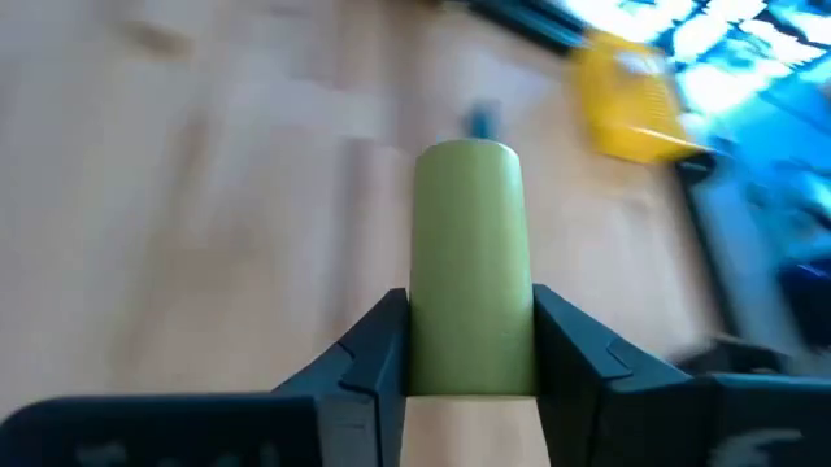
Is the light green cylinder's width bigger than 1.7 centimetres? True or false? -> True.
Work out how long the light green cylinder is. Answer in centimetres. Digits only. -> 5.9
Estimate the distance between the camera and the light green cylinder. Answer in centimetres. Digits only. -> 9.1
